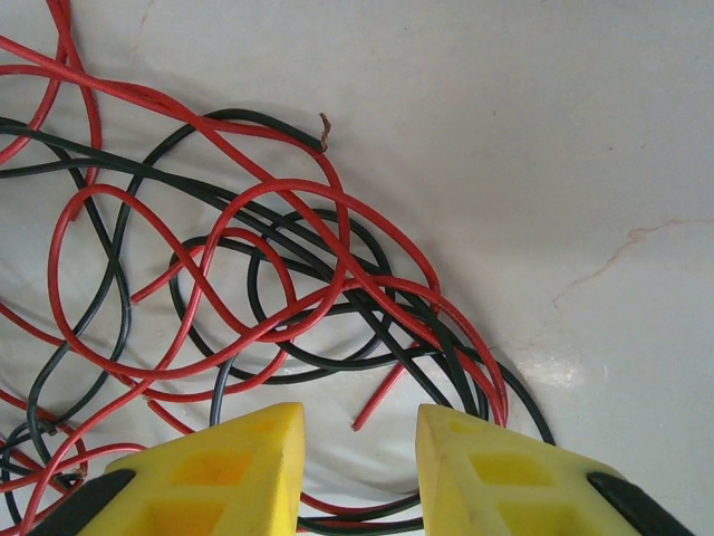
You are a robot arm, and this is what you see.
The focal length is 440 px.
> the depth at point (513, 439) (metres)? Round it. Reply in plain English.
The camera sees point (513, 439) at a depth of 0.07 metres.
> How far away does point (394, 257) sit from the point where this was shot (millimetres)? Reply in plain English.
Point (394, 257) has a depth from the camera of 141 millimetres.
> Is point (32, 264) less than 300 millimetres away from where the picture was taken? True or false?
True
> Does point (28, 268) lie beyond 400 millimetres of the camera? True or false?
False
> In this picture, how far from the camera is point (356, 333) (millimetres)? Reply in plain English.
From the viewpoint of this photo, point (356, 333) is 152 millimetres away.
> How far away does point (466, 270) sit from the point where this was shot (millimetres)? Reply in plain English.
In this image, the depth of point (466, 270) is roughly 136 millimetres.
